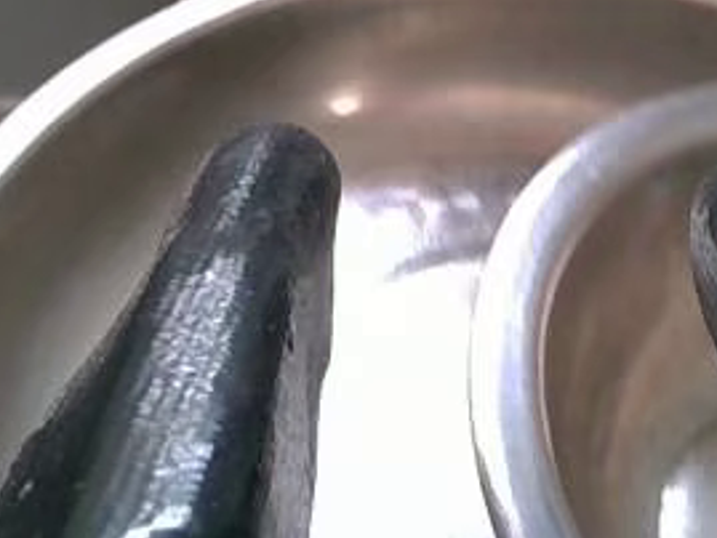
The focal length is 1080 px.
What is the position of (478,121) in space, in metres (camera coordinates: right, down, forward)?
(0.022, -0.028, 0.197)

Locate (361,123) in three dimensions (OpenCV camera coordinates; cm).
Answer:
(0.0, -2.7, 19.3)

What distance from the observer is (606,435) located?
0.486 feet

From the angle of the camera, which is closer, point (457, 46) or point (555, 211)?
point (555, 211)

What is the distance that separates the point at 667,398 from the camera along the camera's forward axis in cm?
15.7

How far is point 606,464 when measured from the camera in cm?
14.7

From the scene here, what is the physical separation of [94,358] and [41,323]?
0.089m

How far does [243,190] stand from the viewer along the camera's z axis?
83mm

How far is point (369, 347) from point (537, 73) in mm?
66

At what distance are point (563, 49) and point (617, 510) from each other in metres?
0.089

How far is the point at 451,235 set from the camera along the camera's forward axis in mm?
184

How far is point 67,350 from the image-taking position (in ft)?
0.503

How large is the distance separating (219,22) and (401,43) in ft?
0.116

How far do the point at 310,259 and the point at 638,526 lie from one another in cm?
8.7

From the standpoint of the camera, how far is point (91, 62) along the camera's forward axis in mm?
168

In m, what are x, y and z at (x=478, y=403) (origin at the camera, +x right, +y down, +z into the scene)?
(0.013, 0.015, 0.122)

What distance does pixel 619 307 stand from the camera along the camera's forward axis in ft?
0.492

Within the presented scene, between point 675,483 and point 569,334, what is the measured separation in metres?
0.032

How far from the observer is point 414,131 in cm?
19.5
